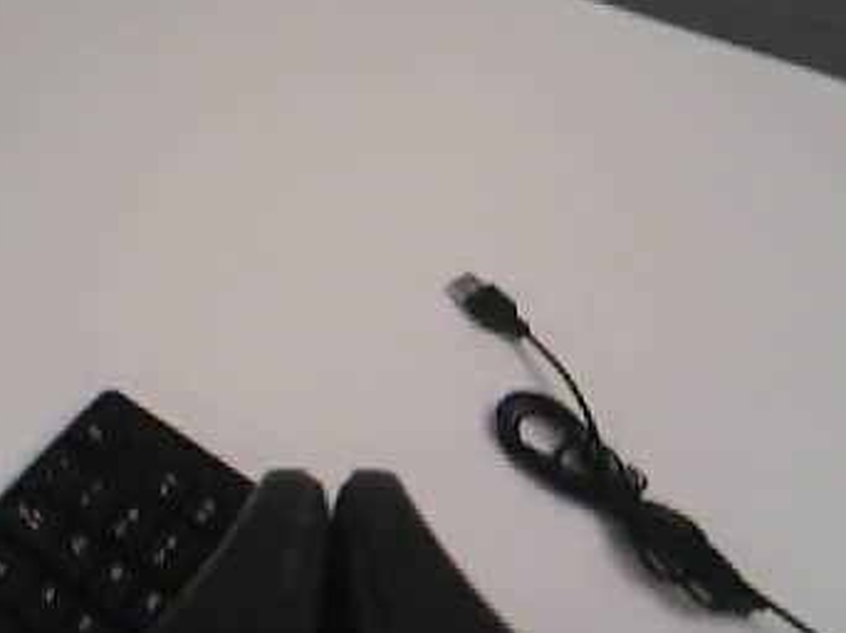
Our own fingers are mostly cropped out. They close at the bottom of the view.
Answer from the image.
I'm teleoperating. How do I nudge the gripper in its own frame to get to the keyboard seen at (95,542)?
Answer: 7.7 cm to the left; 16.8 cm down; 27.8 cm forward
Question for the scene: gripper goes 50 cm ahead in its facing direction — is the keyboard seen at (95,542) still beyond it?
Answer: No
